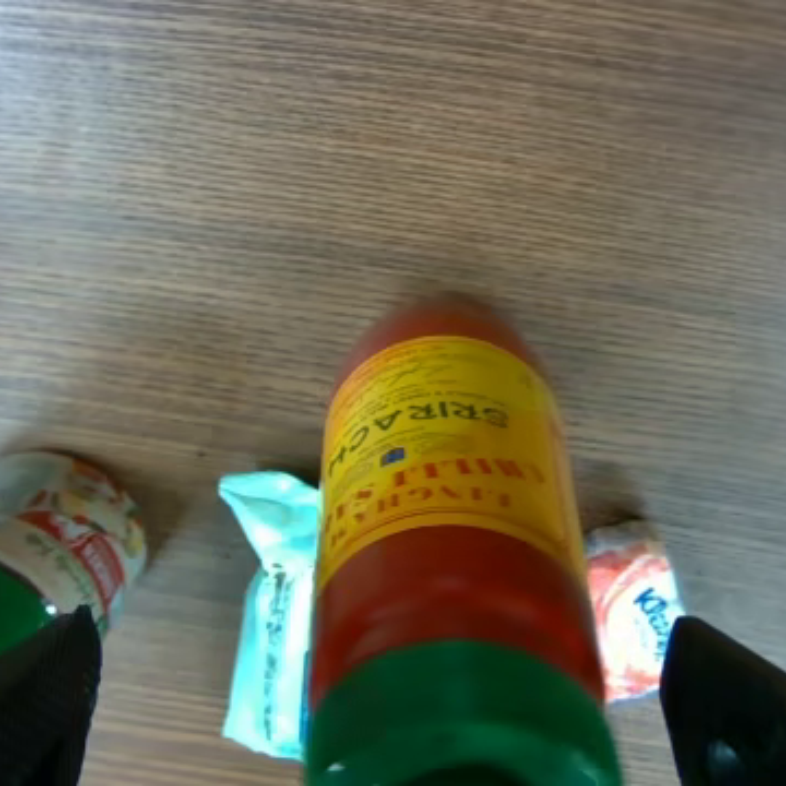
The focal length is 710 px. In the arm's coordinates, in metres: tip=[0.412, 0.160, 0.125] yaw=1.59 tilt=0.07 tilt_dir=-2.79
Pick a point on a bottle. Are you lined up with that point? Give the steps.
Bottle: at (457, 684)
Spot straight below the gripper: (378, 650)
Offset right in the image ~ 0.010 m
Offset up in the image ~ 0.002 m
Image right, in the arm's axes = (cos(yaw), sin(yaw)) = (cos(1.59), sin(1.59)) = (-0.019, 1.000)
Image up, in the arm's axes = (-sin(yaw), cos(yaw)) = (-1.000, -0.019)
Move = offset right * image right + offset up * image up = 0.010 * (-0.019, 1.000) + 0.002 * (-1.000, -0.019) = (-0.002, 0.010) m
Goal = tip + move = (0.412, 0.160) + (-0.002, 0.010) = (0.410, 0.170) m
Distance to move = sqrt((-0.002)**2 + 0.010**2) = 0.010 m
Lined up (within 0.02 m)? 0.010 < 0.02, so yes
